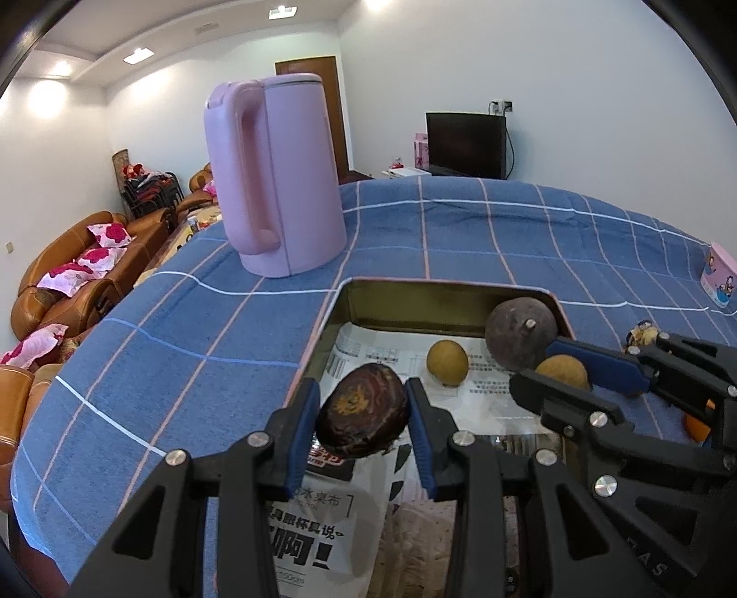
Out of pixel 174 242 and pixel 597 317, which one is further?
pixel 174 242

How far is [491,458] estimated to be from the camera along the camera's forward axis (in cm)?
6.7

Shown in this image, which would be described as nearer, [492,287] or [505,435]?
[505,435]

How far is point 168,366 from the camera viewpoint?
0.194 m

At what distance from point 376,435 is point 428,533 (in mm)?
68

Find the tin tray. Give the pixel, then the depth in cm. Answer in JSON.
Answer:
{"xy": [442, 301], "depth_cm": 18.9}

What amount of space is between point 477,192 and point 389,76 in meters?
2.851

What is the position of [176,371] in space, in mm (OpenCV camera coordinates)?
(-150, 47, 191)

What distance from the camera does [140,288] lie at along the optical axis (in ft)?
0.855

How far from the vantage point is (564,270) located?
260 mm

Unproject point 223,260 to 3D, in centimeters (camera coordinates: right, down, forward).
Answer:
(-17.1, -6.8, 31.8)

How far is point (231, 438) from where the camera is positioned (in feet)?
0.492

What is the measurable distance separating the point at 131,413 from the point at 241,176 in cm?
20.2

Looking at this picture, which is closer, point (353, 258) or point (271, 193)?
point (271, 193)

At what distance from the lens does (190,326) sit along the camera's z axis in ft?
0.766

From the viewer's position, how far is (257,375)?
7.51 inches

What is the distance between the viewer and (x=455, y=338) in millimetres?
198

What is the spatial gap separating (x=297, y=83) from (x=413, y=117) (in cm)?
251.0

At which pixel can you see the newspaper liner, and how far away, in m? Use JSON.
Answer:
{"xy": [392, 350], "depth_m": 0.197}
